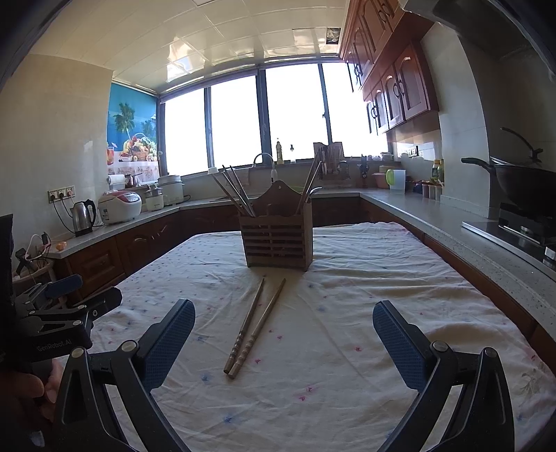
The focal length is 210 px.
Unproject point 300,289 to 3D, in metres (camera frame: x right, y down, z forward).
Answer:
(0.031, 0.088, 0.369)

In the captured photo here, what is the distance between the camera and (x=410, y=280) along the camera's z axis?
0.337 m

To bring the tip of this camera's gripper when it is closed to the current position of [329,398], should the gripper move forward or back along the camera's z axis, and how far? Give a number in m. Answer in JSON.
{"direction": "forward", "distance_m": 0.028}

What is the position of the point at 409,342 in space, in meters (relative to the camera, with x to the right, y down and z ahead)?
(0.052, 0.042, 0.069)

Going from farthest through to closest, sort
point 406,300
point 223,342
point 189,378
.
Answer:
point 406,300, point 223,342, point 189,378

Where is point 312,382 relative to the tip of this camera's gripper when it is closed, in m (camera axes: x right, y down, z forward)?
(0.029, 0.108, 0.050)

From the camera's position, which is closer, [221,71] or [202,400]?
[202,400]

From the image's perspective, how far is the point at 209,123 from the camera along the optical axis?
2.111 meters

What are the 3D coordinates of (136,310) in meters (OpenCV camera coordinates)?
(-0.267, 0.131, 0.310)

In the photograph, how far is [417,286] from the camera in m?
0.313

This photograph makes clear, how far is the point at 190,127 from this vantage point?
84.62 inches

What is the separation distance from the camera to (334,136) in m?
2.000

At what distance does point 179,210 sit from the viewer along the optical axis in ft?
5.383

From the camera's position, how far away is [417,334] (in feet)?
0.234

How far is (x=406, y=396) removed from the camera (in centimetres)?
13.5

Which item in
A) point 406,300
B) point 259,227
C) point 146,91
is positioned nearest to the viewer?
point 406,300

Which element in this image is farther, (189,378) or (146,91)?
(146,91)

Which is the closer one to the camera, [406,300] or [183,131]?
[406,300]

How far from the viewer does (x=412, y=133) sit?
1.287m

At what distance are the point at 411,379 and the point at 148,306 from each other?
1.330 ft

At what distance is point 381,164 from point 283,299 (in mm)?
1915

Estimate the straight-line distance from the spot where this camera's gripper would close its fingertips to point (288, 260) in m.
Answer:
0.322

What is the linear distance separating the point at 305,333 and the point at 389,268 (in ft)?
0.810

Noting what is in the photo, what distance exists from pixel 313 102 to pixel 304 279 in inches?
85.23

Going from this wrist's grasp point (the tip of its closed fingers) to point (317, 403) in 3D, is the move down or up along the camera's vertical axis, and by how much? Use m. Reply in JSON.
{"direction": "down", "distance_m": 0.116}

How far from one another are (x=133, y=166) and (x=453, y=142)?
261.8 centimetres

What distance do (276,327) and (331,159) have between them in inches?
66.45
